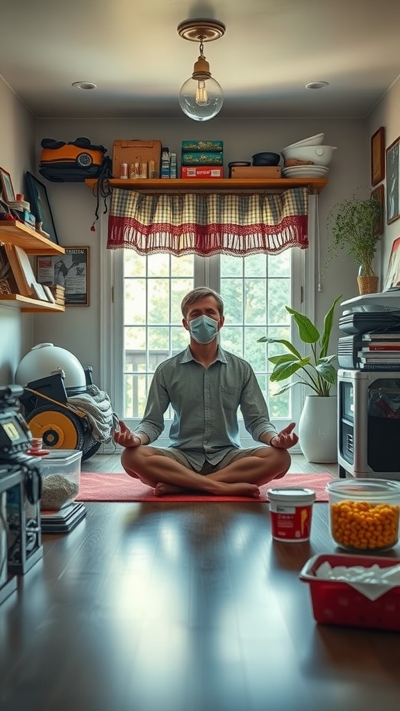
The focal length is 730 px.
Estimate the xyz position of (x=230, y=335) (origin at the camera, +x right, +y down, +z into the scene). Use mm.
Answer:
(235, -154, 5676)

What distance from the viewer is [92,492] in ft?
10.5

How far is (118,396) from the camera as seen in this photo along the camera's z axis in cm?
564

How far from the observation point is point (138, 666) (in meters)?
1.21

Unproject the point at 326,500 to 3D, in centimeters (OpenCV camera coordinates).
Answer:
(53, 61, 305)

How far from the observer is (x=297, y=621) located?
1404 mm

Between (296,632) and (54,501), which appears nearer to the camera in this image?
(296,632)

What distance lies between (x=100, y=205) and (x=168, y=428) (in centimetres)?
180

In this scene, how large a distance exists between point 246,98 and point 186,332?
1796 millimetres

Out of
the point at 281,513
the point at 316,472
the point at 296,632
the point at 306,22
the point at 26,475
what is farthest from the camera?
the point at 316,472

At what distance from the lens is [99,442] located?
485 centimetres

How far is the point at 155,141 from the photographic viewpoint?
5.39m

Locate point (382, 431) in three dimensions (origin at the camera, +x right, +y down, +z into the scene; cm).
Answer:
(102, 42, 407)

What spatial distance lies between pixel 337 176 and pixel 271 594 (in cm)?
455

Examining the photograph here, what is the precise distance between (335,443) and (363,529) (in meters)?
3.32

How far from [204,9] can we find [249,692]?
3.48 metres

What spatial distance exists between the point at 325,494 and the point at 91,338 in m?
2.80

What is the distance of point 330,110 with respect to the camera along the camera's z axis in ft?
17.8

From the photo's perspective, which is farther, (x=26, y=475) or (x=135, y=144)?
(x=135, y=144)

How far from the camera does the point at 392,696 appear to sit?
1102 mm

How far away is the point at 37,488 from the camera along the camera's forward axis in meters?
1.64

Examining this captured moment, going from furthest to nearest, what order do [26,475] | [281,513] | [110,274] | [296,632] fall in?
[110,274], [281,513], [26,475], [296,632]
